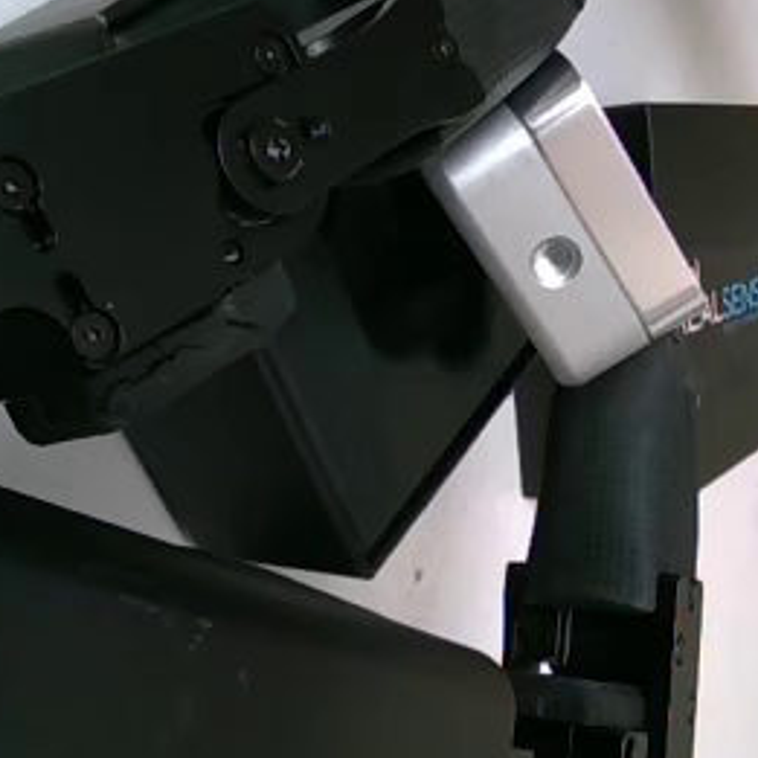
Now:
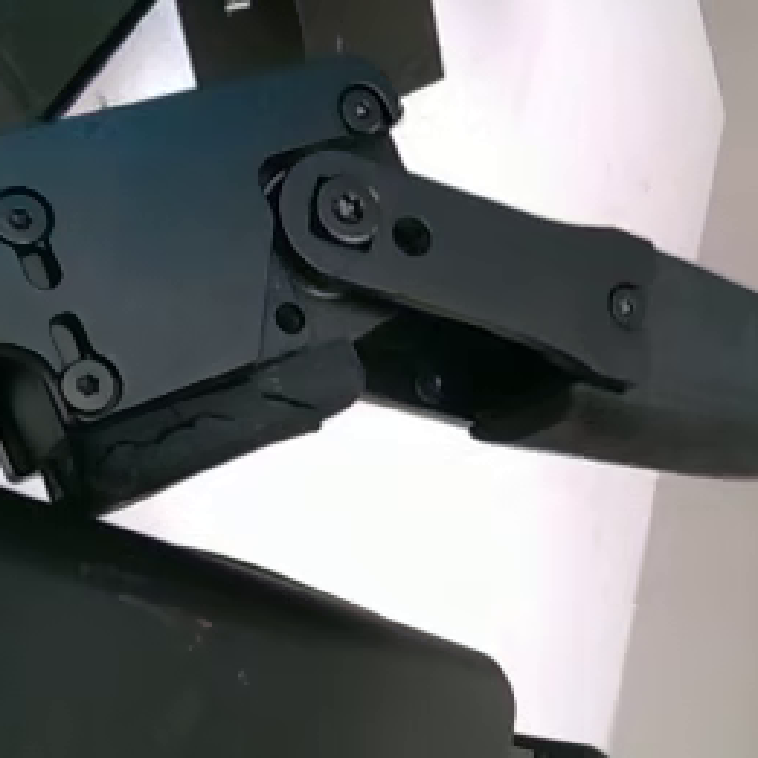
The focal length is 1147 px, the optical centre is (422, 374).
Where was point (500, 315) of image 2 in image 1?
moved
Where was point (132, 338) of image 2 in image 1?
moved
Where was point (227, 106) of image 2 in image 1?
on the gripper
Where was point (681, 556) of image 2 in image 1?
out of view
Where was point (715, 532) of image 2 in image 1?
out of view
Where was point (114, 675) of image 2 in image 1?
on the gripper
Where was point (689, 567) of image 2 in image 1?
out of view
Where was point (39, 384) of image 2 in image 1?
on the gripper
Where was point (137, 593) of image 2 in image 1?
on the gripper
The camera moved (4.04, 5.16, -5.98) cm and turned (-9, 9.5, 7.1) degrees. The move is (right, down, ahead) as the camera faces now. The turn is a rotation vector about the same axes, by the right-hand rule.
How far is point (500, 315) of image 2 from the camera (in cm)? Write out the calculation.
Match in image 1: it moved, so can't triangulate
Depth by eye ≈ 9.4 cm
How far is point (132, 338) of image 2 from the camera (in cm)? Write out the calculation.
Match in image 1: it moved, so can't triangulate
Depth by eye ≈ 8.0 cm
